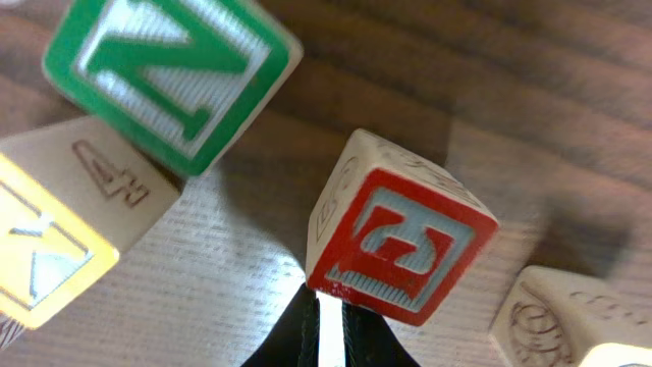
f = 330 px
Could you estimate how far the yellow block near (42, 245) is from the camera? Measure in centimeters. Use a full sentence. From the viewpoint of this photo, the yellow block near (42, 245) is 6.3 centimetres away.
Find the distance between the surface at (132, 271) and the camera. Measure in centimeters. Use a full sentence. The camera is separated from the surface at (132, 271) by 10.1 centimetres.
Report the point-to-point distance between the surface at (527, 90) and the yellow block near (42, 245). Measure in centimeters. Use a full sentence. The estimated distance from the yellow block near (42, 245) to the surface at (527, 90) is 11.4 centimetres.
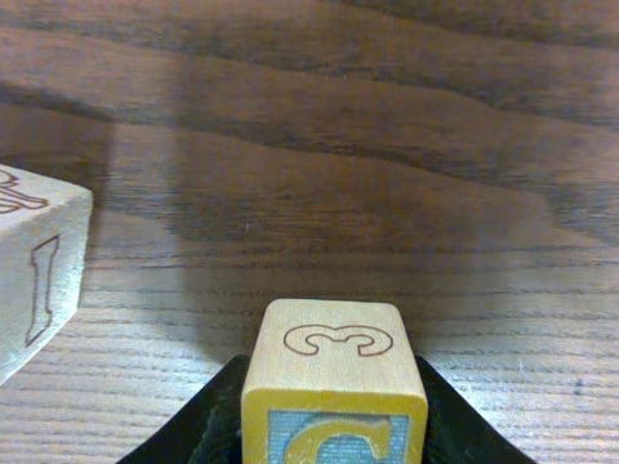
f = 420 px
Could you estimate how far the wooden counter near (449, 169) is from the camera? Measure in centimeters. Use a full sentence. From the viewpoint of this photo, the wooden counter near (449, 169) is 8.3 centimetres away.
Find the distance between the surface at (614, 386) and the camera. Measure in centimeters. Use a full sentence. The camera is separated from the surface at (614, 386) by 9.6 centimetres.
Report the point-to-point distance between the wooden counter near (449, 169) and the surface at (80, 124). Measure in centimeters. Use a full sentence. The estimated distance from the surface at (80, 124) to the wooden counter near (449, 169) is 7.4 centimetres.
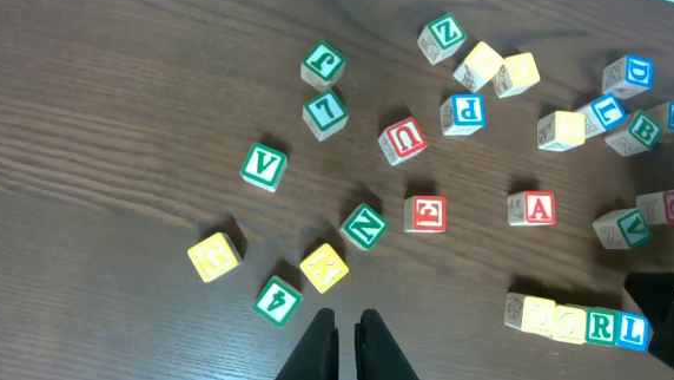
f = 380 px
Could you estimate how far the yellow cube near (323, 266) is from the camera? Measure in centimeters. Use a full sentence. From the viewpoint of this photo, the yellow cube near (323, 266) is 31.5 centimetres away.
Find the distance between the surface at (661, 371) and the camera. Measure in centimeters. Use a full sentence. The camera is separated from the surface at (661, 371) by 36.2 centimetres.
Report the point-to-point distance between the surface at (44, 11) and the yellow cube near (323, 266). Measure in centimeters. Use a full sentence. The estimated distance from the yellow cube near (323, 266) to the surface at (44, 11) is 34.4 centimetres.
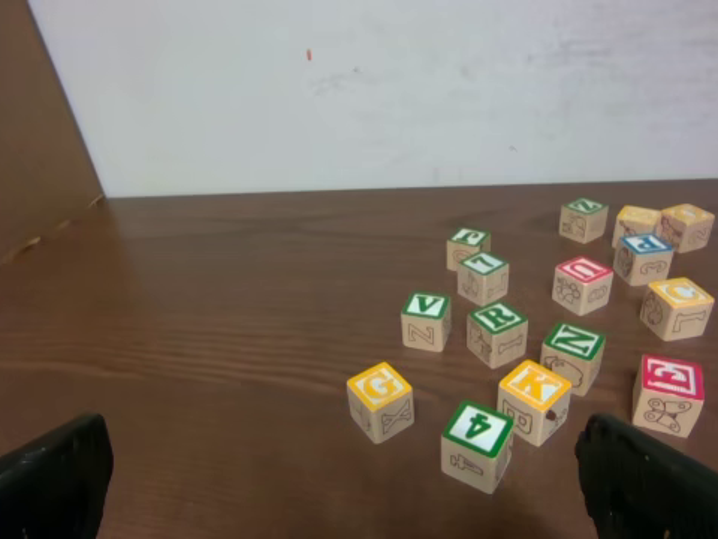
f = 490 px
Could you estimate how far the surface at (688, 310) is from the camera? Measure in centimeters. Use a full sentence. From the viewpoint of this photo, the surface at (688, 310) is 32.9 centimetres away.
Find the distance between the surface at (292, 99) and the camera. Measure in centimeters. Use a full sentence. The camera is separated from the surface at (292, 99) by 59.2 centimetres.
Report the point-to-point distance between the surface at (706, 387) and the surface at (688, 310). Measure in centimeters. Use a full sentence. The estimated distance from the surface at (688, 310) to the surface at (706, 387) is 5.1 centimetres.
